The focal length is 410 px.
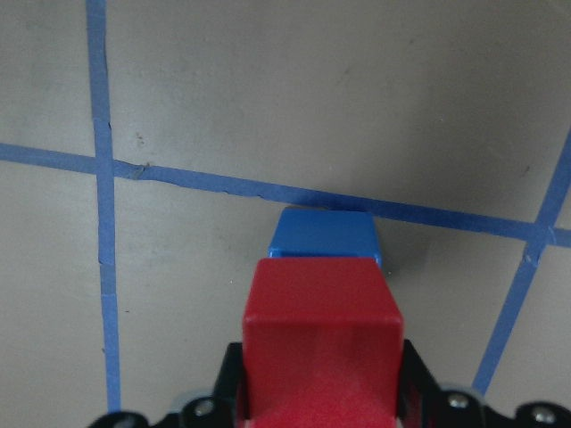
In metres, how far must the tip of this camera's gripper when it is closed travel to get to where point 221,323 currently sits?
0.113

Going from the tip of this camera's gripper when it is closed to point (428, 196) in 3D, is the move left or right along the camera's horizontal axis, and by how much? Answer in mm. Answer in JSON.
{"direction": "right", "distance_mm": 61}

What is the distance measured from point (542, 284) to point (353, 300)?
0.482 ft

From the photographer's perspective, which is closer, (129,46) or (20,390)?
(129,46)

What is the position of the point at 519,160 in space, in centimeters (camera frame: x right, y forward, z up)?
(11.4, 20.4, 2.6)

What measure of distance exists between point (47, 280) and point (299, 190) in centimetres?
17.2

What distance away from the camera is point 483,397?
0.258 metres

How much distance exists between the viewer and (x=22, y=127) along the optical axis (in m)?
0.226

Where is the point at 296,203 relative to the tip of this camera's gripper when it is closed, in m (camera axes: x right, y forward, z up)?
(-0.007, 0.064, 0.063)

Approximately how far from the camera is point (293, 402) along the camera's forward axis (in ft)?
0.447

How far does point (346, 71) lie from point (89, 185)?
15.3cm

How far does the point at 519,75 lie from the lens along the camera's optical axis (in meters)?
0.190

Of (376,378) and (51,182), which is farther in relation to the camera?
(51,182)

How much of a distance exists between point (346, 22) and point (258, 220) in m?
0.109

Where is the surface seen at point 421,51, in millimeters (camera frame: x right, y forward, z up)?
(62, 191, 75)

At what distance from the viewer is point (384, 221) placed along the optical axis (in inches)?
8.77

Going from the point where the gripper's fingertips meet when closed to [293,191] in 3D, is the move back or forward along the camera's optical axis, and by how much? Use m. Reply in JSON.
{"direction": "forward", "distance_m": 0.062}

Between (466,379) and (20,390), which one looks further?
(20,390)

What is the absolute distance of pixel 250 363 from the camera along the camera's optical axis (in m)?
0.133

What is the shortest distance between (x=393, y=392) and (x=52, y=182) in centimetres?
21.1

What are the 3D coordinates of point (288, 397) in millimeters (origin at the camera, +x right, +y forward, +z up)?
(0, 136, -60)

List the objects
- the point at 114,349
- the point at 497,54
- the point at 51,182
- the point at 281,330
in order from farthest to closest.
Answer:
the point at 114,349
the point at 51,182
the point at 497,54
the point at 281,330

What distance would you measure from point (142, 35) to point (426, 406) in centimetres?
19.8

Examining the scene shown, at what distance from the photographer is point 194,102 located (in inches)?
8.30

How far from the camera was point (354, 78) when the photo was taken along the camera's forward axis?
0.198 m

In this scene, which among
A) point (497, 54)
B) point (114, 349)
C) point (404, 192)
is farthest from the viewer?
point (114, 349)

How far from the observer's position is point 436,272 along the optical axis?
0.230 m
